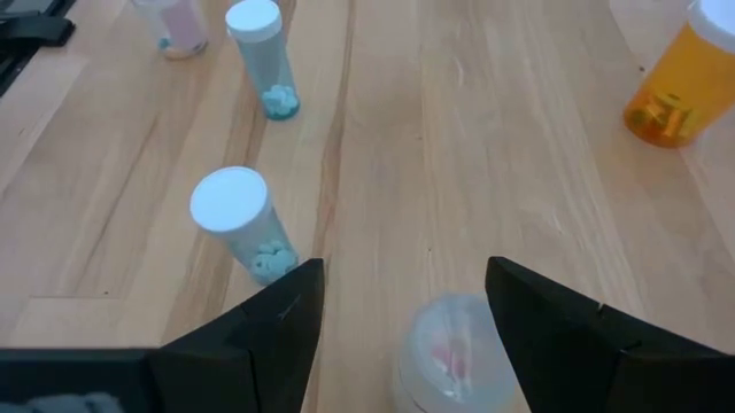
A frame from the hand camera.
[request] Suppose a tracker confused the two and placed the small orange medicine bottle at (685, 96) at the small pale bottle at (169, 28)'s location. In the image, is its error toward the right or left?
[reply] left
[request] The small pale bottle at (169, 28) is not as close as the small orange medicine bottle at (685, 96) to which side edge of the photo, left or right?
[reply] right
